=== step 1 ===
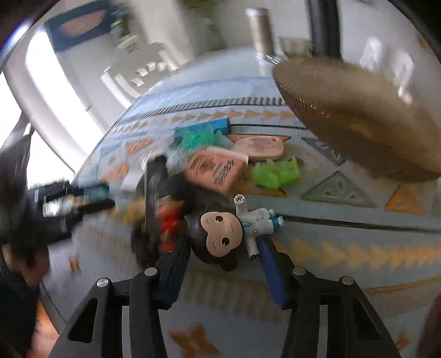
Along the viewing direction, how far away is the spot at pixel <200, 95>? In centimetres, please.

30.5

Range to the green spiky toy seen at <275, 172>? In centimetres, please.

14.4

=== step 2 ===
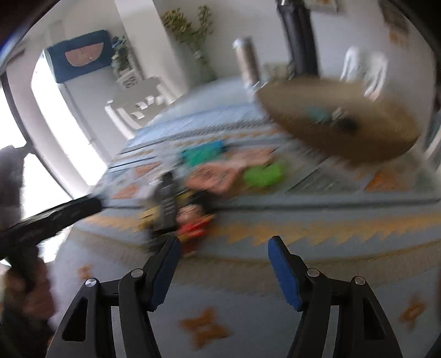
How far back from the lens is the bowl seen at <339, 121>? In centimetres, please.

20.4

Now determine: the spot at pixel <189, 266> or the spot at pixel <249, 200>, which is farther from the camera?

spot at pixel <249, 200>

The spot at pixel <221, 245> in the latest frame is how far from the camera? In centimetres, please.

15.8

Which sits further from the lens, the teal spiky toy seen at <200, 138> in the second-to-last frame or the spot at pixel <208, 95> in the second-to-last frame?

spot at pixel <208, 95> in the second-to-last frame

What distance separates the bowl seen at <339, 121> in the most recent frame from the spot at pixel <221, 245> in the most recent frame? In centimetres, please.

25.5

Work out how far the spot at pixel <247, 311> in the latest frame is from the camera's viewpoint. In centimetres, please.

11.0

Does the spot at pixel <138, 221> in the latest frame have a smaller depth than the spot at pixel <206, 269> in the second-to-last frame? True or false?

False

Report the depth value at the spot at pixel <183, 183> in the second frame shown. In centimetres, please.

20.9

